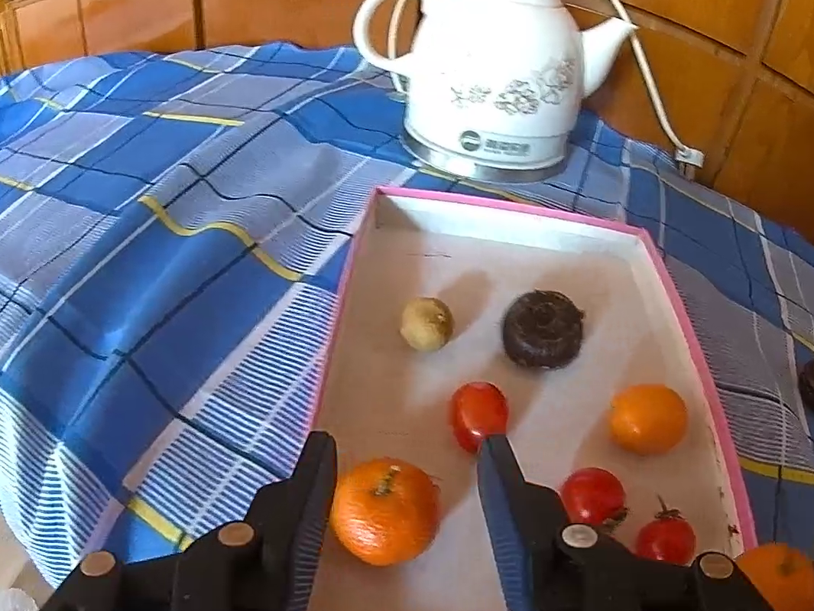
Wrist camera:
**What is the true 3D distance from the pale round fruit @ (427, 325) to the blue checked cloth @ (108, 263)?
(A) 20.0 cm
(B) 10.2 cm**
(A)

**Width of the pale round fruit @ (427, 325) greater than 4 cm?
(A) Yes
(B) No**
(B)

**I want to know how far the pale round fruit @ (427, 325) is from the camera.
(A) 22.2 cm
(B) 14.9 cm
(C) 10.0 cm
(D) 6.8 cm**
(A)

